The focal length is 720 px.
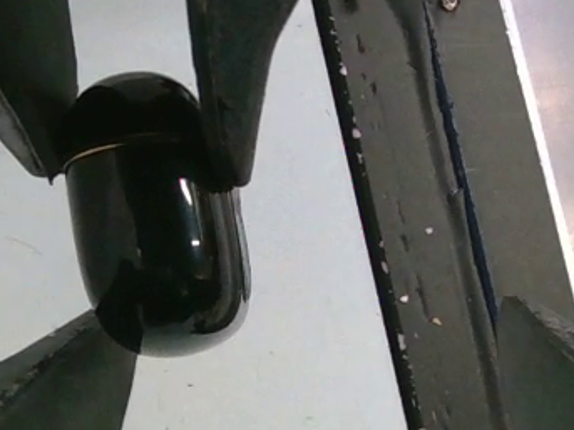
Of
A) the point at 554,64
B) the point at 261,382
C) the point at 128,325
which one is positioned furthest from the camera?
the point at 554,64

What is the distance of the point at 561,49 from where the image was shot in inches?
16.95

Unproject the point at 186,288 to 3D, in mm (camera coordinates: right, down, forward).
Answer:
(-14, 11, 104)

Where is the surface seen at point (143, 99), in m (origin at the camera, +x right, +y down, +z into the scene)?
(-0.021, -0.017, 0.106)

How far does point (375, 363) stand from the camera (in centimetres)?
33.6

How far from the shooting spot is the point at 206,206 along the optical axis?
106mm

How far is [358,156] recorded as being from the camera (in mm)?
352

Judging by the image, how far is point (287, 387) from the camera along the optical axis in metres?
0.314

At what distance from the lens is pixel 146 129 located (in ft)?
0.339

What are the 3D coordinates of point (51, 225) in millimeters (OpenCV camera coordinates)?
(-91, 4, 283)

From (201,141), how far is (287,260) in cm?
22.2

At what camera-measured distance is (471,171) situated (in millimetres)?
378

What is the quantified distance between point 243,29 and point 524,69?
371 millimetres

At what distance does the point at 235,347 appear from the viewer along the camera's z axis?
30.7 centimetres

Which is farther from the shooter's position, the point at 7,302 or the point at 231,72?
the point at 7,302

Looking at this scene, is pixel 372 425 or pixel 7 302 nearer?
pixel 7 302

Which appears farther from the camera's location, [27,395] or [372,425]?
[372,425]

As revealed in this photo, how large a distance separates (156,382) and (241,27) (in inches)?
9.25

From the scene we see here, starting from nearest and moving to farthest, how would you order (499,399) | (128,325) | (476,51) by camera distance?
(128,325) → (499,399) → (476,51)

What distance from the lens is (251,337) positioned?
311 millimetres

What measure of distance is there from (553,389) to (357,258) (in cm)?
23.7

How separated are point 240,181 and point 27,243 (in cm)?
19.1
